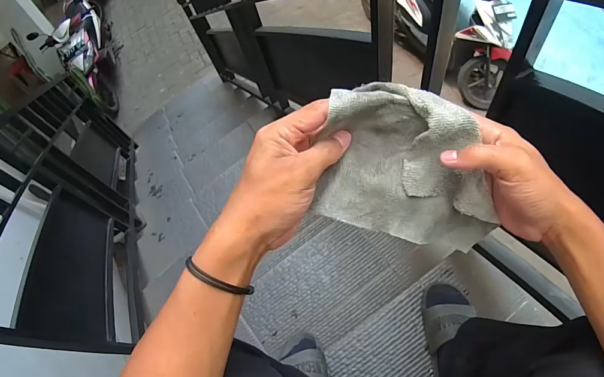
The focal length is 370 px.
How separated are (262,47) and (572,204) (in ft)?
3.849

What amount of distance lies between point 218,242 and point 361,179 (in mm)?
122

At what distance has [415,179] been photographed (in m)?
0.296

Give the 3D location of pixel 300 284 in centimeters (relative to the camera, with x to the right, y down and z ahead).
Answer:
(-0.6, 25.3, 95.7)

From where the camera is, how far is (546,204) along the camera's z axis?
8.99 inches

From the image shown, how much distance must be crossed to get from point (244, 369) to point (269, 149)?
21.2 cm

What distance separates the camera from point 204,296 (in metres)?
0.262

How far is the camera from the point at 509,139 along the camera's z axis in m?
0.258

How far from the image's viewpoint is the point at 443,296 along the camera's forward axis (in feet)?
2.348

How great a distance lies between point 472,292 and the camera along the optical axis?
72.7 cm

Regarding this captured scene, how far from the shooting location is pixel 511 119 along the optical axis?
1.284ft

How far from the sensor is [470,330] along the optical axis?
21.74 inches

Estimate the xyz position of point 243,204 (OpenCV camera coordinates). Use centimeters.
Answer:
(-4.2, 1.1, 26.3)

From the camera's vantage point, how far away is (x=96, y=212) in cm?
124.4

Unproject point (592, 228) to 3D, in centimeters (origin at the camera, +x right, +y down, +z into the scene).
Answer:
(22.1, 2.0, 21.9)
